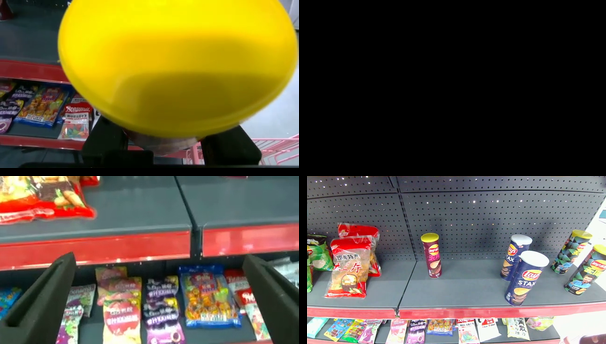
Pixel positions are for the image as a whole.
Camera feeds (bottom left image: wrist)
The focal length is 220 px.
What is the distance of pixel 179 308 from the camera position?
0.67m

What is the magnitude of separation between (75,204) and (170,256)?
0.557 feet

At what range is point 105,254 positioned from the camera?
32.1 centimetres

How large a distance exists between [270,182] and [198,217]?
0.20 m

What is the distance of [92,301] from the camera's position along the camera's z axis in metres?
0.70

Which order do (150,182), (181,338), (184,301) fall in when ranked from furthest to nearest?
(184,301), (181,338), (150,182)

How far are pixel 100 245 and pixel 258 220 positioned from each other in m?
0.24

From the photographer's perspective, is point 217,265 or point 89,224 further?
point 217,265

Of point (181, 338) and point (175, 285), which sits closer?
point (181, 338)

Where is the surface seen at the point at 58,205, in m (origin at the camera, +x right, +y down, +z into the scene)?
(-0.142, -0.084, 0.347)

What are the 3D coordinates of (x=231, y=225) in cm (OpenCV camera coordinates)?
(12.0, -5.0, 32.4)

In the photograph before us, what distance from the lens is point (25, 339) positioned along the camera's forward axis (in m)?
0.07

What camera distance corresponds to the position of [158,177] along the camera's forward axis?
46.0 centimetres

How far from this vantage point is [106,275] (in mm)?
764

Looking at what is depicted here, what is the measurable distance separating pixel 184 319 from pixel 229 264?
29.7cm

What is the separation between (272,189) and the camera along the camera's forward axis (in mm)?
407

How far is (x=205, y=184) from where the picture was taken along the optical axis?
0.43m
